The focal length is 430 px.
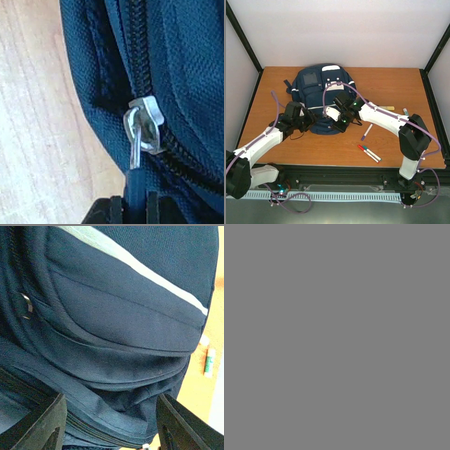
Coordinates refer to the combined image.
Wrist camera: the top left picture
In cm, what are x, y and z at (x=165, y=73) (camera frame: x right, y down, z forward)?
(1.5, -1.0, 11.6)

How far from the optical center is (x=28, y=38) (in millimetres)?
208

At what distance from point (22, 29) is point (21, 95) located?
0.105ft

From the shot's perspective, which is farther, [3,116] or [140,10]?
[3,116]

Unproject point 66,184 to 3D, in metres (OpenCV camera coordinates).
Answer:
(-0.022, 0.034, 0.209)

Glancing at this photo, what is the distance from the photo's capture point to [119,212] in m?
0.087

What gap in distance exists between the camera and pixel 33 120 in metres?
0.211

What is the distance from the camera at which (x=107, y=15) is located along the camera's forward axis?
0.445 feet

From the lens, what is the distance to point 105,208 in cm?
8.8

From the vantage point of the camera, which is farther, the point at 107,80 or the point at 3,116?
the point at 3,116

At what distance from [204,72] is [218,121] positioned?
0.014 m

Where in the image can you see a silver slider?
[146,125]

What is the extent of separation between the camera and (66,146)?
20.8 cm

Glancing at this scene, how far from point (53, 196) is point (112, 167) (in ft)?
0.106

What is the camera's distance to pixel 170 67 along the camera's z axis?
0.374ft

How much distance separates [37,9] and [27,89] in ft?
0.129

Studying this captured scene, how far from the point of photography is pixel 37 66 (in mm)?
208
